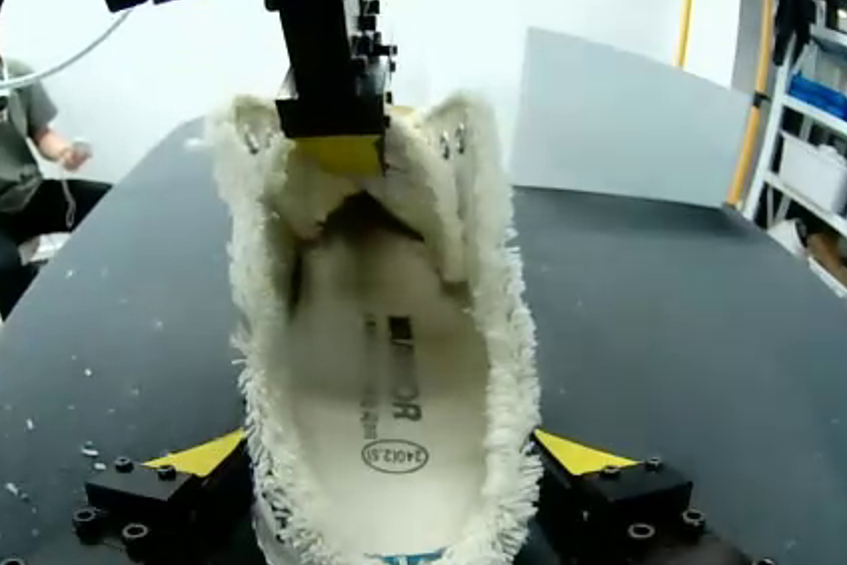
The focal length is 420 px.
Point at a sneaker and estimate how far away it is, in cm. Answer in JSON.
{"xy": [388, 378], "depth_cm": 13.2}
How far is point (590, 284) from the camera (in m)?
0.226
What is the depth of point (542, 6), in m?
1.339
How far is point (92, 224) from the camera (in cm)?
26.7
